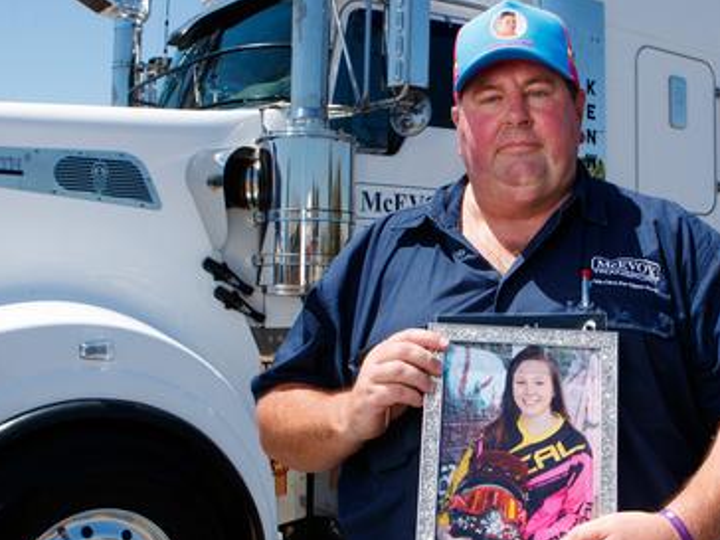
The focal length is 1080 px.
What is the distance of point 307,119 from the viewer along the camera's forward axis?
3955 millimetres

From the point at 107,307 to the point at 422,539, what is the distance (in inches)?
91.5

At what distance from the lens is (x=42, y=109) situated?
381 cm

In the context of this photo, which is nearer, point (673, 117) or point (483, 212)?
point (483, 212)

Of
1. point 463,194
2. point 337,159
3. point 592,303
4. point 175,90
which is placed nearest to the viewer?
point 592,303

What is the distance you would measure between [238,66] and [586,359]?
10.6ft

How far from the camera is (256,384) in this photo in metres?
1.94

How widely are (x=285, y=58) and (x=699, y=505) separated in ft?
10.4

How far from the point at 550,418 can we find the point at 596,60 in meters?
3.32

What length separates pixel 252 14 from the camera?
15.3ft

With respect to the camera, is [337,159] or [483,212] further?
[337,159]

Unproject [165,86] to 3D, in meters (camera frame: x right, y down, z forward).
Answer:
(-0.93, -0.88, 5.21)

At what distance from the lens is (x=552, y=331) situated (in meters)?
1.60

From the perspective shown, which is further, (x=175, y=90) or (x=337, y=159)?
(x=175, y=90)

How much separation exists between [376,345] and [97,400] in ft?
5.93

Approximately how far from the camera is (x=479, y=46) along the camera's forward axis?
5.95ft

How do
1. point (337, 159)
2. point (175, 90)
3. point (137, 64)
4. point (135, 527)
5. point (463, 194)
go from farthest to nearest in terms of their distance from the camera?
point (137, 64)
point (175, 90)
point (337, 159)
point (135, 527)
point (463, 194)

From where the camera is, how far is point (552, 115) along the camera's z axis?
1.81m

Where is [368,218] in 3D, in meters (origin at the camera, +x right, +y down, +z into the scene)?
(0.04, -0.20, 4.23)

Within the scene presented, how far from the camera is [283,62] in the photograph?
4.37 m

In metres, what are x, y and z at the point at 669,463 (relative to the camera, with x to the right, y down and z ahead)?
(0.49, 0.31, 1.69)

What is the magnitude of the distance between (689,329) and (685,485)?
245mm

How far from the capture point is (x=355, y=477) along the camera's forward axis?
184 centimetres
